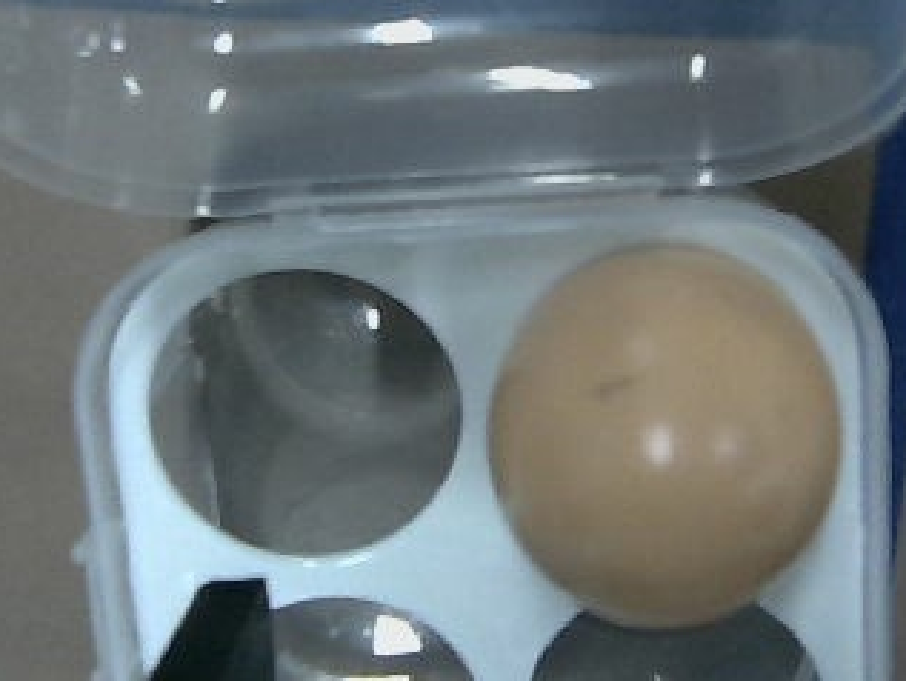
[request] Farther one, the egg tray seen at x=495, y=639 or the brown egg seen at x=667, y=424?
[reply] The egg tray is farther.
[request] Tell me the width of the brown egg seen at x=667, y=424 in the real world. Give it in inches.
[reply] Close to 1.6 inches.
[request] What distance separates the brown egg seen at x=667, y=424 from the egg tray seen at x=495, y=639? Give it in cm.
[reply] They're about 5.3 centimetres apart.
